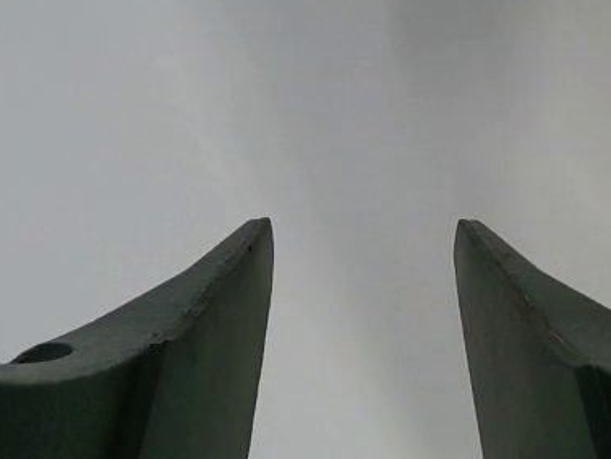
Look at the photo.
pixel (x=289, y=261) camera range = 29.0 cm
pixel (x=146, y=158) to pixel (x=55, y=83) straight line = 5.3 cm
estimated depth of pixel (x=245, y=0) = 24.1 cm
